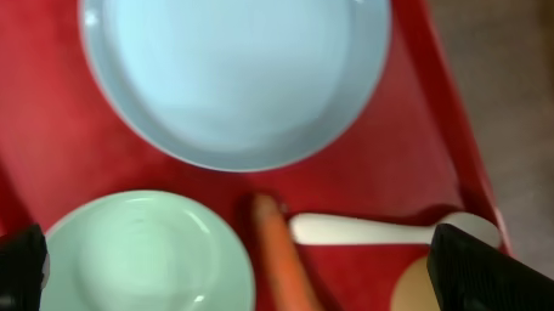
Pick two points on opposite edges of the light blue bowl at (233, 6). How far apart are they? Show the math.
True size ≈ 18.7 cm
Opposite edges: (82, 27), (389, 27)
Apparent size = 389 − 82 = 307 px
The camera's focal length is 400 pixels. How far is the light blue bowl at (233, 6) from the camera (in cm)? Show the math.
Depth = focal length × true size ÷ apparent size = 400 × 18.7 ÷ 307 = 24.4 cm
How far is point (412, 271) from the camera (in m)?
0.281
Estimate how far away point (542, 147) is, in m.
0.308
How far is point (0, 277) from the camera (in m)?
0.077
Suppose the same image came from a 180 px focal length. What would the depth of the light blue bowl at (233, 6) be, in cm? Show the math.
Depth = focal length × true size ÷ apparent size = 180 × 18.7 ÷ 307 = 11.0 cm
